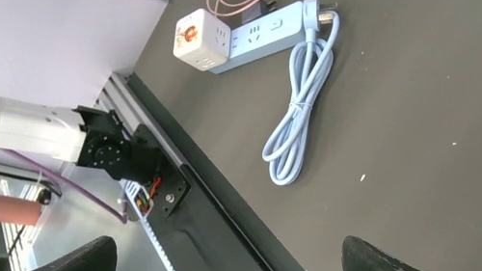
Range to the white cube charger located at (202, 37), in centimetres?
48.6 centimetres
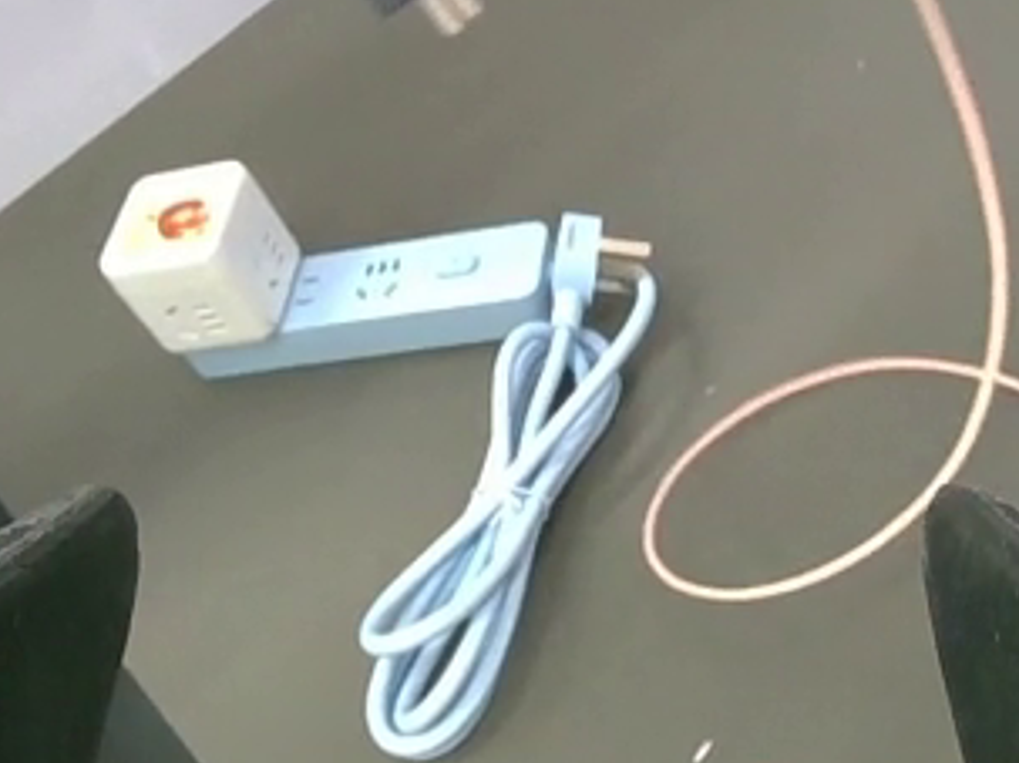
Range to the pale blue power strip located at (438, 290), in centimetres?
54.6 centimetres
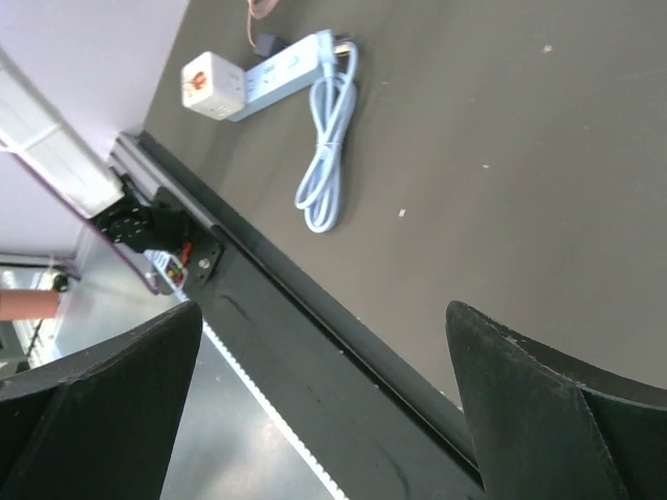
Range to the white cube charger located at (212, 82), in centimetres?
47.6 centimetres
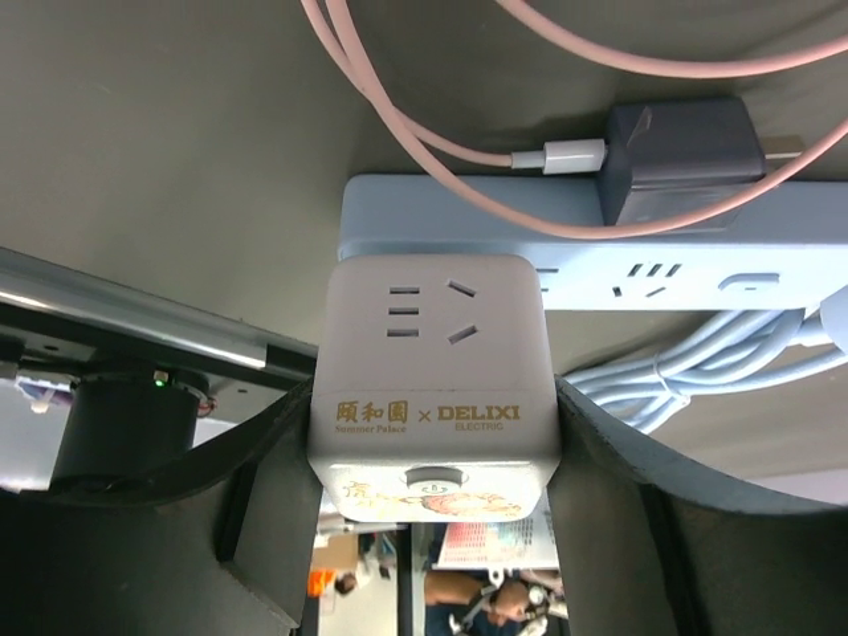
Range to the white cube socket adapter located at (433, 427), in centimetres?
11.0 centimetres
